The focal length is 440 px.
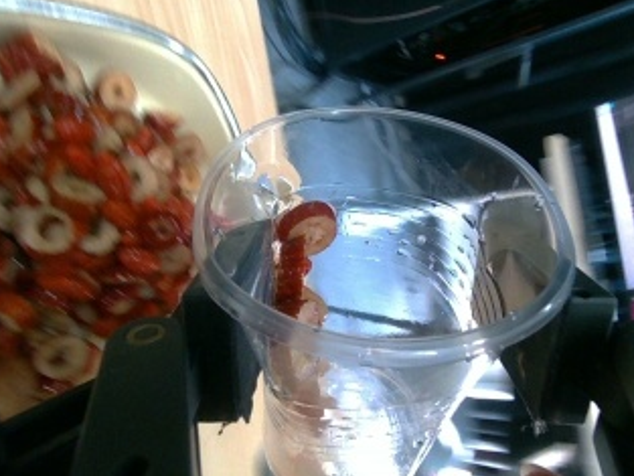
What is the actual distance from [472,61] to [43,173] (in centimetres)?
137.4

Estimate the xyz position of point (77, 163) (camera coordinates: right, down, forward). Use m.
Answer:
(-0.071, -0.022, 0.132)

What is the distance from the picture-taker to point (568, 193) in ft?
3.945

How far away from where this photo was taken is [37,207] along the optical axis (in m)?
0.130

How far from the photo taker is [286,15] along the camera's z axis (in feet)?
4.702

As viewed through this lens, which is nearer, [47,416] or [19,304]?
[47,416]

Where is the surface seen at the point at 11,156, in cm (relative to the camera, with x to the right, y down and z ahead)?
(-9.1, -2.4, 13.3)

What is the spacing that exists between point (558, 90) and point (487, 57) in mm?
620

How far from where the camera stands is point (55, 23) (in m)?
0.147

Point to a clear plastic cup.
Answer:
(379,288)

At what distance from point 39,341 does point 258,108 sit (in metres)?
0.316

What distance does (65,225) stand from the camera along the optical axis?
5.10 inches

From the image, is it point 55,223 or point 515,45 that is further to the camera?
point 515,45

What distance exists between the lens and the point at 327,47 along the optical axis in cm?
147.1

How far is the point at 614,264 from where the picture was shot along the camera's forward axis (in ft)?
4.710

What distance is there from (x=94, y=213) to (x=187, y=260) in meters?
0.033

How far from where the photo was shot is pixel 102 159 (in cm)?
13.5

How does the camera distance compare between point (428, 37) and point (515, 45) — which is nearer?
point (515, 45)
